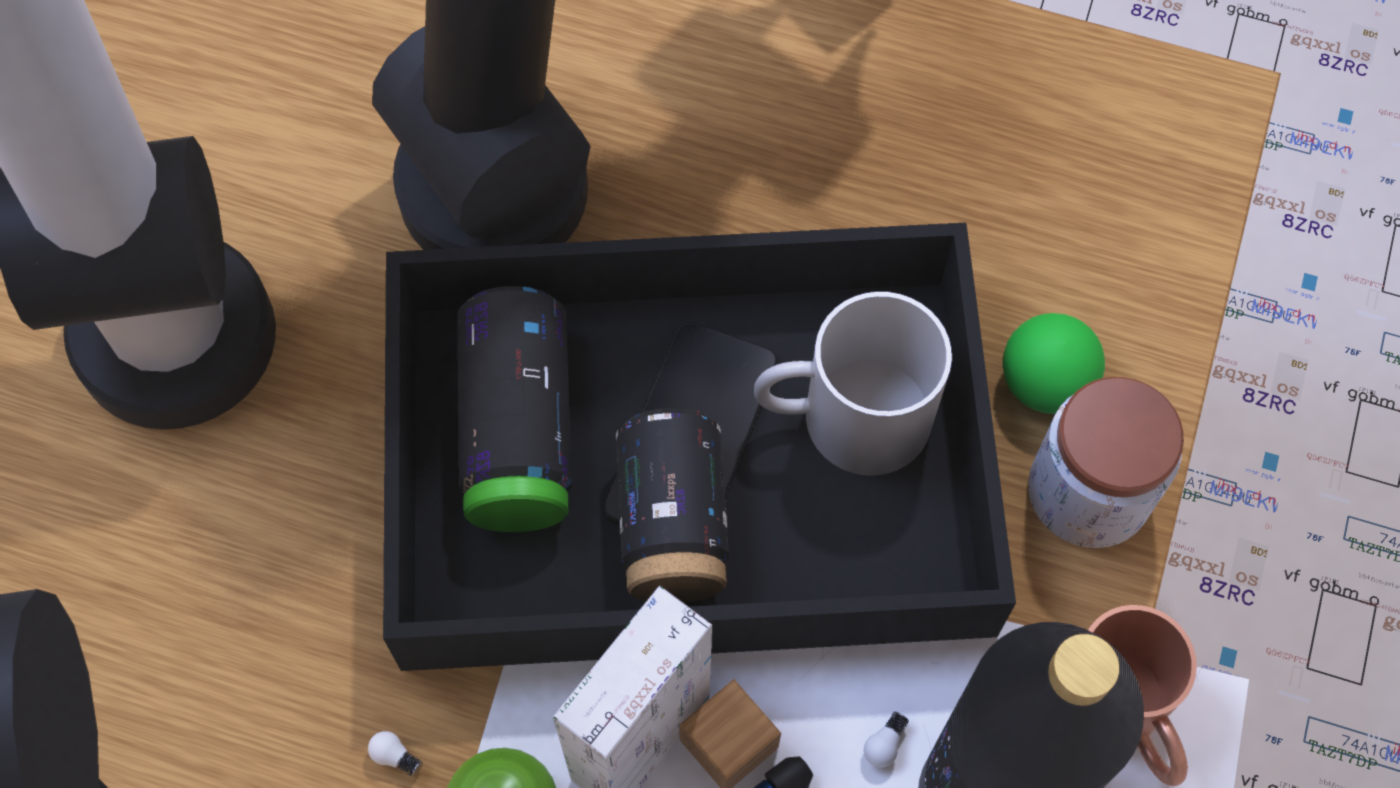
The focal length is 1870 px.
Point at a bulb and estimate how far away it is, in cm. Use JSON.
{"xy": [393, 753], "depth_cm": 115.1}
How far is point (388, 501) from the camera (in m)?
1.15
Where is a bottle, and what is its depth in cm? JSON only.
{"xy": [1041, 715], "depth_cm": 89.9}
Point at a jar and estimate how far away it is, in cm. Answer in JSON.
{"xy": [1106, 462], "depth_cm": 113.4}
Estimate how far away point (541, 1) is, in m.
1.10
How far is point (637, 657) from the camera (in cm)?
101.8
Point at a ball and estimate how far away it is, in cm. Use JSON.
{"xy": [1051, 360], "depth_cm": 120.7}
